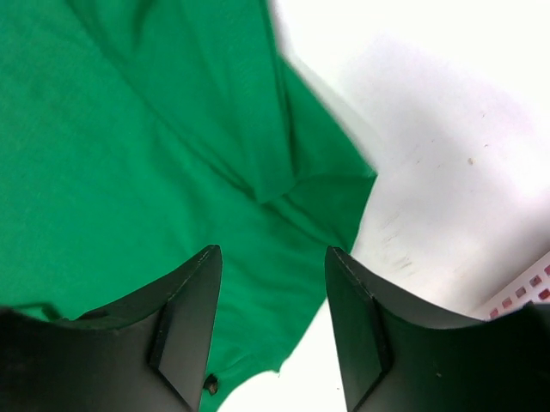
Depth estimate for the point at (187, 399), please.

9.5 cm

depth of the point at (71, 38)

16.4 cm

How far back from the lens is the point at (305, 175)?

19.6 cm

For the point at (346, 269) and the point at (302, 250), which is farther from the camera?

the point at (302, 250)

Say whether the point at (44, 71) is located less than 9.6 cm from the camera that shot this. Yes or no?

no

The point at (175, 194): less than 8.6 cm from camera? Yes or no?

no

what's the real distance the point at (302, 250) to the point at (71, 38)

17.2 cm

